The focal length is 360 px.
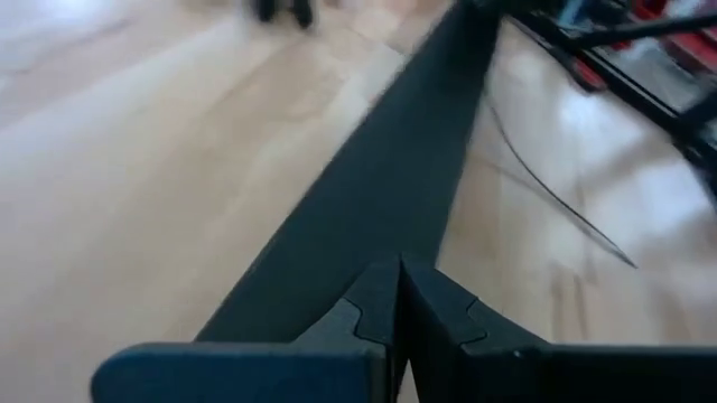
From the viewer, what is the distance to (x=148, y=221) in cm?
14.3

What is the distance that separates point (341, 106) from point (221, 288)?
138 mm

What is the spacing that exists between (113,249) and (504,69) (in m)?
0.400

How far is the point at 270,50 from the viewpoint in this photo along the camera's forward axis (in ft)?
0.769

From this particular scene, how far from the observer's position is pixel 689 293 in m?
0.293

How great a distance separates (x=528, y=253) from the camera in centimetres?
23.2

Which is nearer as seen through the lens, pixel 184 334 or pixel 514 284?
pixel 184 334

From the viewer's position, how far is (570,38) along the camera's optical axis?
1.841 feet

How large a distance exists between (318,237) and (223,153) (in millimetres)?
72

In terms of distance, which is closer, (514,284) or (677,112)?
(514,284)

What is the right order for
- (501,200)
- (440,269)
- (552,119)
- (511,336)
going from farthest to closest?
1. (552,119)
2. (501,200)
3. (440,269)
4. (511,336)

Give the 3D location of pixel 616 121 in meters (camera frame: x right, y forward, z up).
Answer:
(0.344, 0.484, 0.112)

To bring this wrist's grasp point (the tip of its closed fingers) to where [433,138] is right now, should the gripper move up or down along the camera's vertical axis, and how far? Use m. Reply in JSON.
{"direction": "up", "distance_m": 0.057}

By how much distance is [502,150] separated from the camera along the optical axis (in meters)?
0.289

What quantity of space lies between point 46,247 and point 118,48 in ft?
0.368

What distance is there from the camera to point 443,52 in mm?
271

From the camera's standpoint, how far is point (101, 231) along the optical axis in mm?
134

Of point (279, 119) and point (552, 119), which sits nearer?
point (279, 119)

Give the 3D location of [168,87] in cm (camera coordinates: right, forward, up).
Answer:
(-9.8, 18.3, 5.9)

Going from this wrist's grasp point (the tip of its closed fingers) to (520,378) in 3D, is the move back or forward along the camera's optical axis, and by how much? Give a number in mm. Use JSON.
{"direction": "back", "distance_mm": 72}

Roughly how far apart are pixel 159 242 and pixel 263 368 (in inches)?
4.96

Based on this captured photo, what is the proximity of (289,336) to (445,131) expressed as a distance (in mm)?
152

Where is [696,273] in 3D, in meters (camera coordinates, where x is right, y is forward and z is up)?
(0.299, 0.320, -0.062)

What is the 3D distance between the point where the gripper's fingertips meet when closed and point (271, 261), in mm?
47

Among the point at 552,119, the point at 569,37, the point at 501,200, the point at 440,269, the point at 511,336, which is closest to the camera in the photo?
the point at 511,336

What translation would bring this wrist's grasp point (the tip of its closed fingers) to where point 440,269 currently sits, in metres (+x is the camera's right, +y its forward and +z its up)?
(0.032, 0.084, -0.015)

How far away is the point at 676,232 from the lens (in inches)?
13.90
